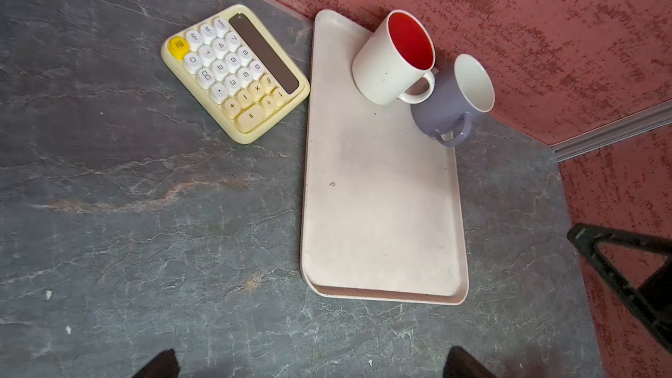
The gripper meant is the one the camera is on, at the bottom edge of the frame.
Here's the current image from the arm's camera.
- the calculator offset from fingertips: left: 0.088m / up: 0.091m / forward: 0.273m
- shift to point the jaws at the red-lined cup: right: 0.108m / up: 0.088m
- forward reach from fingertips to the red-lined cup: 0.322m
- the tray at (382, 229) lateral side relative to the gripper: right
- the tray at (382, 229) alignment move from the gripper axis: right: 0.099m / down: 0.099m
